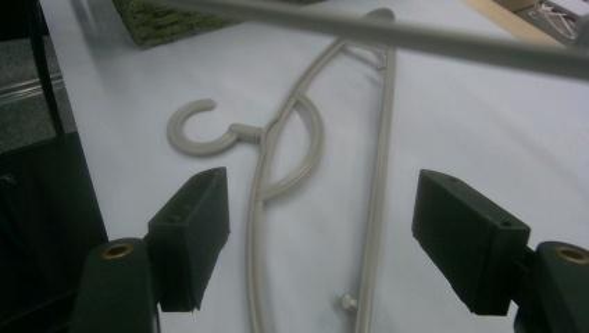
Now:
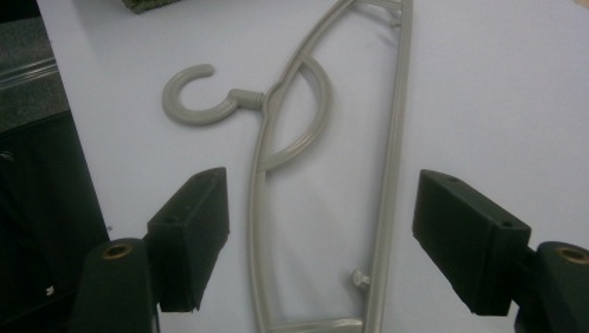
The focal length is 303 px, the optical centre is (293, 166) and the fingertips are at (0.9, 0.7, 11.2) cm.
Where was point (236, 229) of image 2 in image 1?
[236, 254]
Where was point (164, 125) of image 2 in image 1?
[168, 155]
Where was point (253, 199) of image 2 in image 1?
[251, 227]
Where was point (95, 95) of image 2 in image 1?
[102, 124]
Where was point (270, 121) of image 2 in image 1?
[267, 153]
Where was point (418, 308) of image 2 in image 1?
[401, 329]
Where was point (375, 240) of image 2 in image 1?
[362, 266]
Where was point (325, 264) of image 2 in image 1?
[317, 288]
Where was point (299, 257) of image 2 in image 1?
[292, 282]
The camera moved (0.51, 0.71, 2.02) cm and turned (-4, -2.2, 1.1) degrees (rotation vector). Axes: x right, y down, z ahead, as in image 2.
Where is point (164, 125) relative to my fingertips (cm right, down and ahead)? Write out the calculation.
Match in image 1: (168, 155)
Lens distortion: small
Corrected for the turn = (168, 155) rotated by (4, 2.2, -1.1) degrees = (180, 136)
Parallax in x = 180 - 164 = 16 px
Pixels from centre = 180 - 293 = -113 px
Depth = (focal length × move right - pixels from centre × move ahead) / parallax = (303 × 0.51 - (-113) × 2.02) / 16 = (154.53 - (-228.26)) / 16 = 382.79 / 16 = 23.9 cm
Right of the camera = (x - centre x) × depth / focal length = (164 - 293) × 23.9 / 303 = -10.2 cm
Down from the camera = (y - centre y) × depth / focal length = (125 - 166) × 23.9 / 303 = -3.2 cm
From the fingertips = (right, down, depth) - fingertips = (-10.2, -3.2, 23.9) - (0.9, 0.7, 11.2) = (-11.1, -3.9, 12.7) cm
Would the fingertips close on that exact spot? no
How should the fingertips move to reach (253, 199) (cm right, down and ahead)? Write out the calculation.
Match in image 1: (251, 227)
Lens distortion: small
Corrected for the turn = (251, 227) rotated by (4, 2.2, -1.1) degrees = (264, 206)
Parallax in x = 264 - 253 = 11 px
Pixels from centre = 264 - 293 = -29 px
Depth = (focal length × move right - pixels from centre × move ahead) / parallax = (303 × 0.51 - (-29) × 2.02) / 11 = (154.53 - (-58.58)) / 11 = 213.11 / 11 = 19.4 cm
Right of the camera = (x - centre x) × depth / focal length = (253 - 293) × 19.4 / 303 = -2.6 cm
Down from the camera = (y - centre y) × depth / focal length = (199 - 166) × 19.4 / 303 = 2.1 cm
From the fingertips = (right, down, depth) - fingertips = (-2.6, 2.1, 19.4) - (0.9, 0.7, 11.2) = (-3.5, 1.4, 8.2) cm
Would the fingertips close on that exact spot? no
